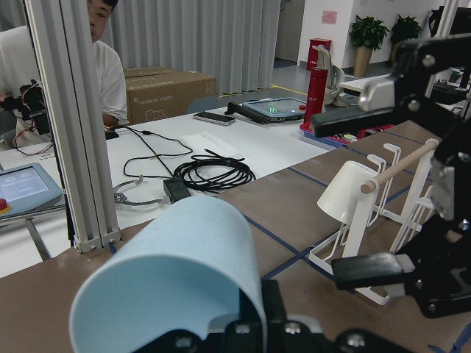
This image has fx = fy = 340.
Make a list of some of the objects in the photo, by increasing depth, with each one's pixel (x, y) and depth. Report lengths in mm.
white cup: [339, 200], 513 mm
tablet device: [27, 187], 802 mm
black power adapter: [174, 188], 842 mm
coiled black cable: [239, 173], 960 mm
red cylindrical can: [318, 79], 1291 mm
smartphone: [204, 115], 1414 mm

